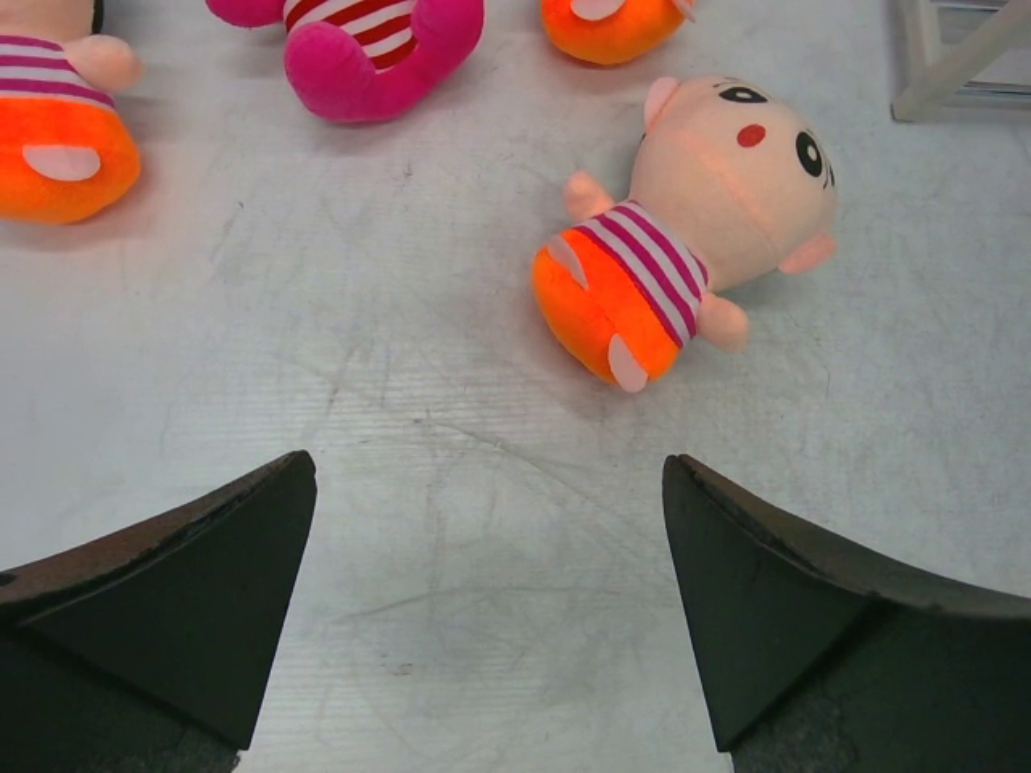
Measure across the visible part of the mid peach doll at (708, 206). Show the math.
Real size ≈ 15.6 cm
Opposite edges: (574, 354), (795, 111)
Apparent size = √((795 − 574)² + (354 − 111)²) = 328 px
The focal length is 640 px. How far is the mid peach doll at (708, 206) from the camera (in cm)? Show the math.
Distance from the camera = focal length × real size / apparent size = 640 × 15.6 / 328 = 30.4 cm
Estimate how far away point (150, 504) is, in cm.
32.6
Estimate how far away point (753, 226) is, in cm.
29.7
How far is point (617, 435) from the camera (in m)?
0.359
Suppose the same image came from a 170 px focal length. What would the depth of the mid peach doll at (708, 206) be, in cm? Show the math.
Distance from the camera = focal length × real size / apparent size = 170 × 15.6 / 328 = 8.1 cm
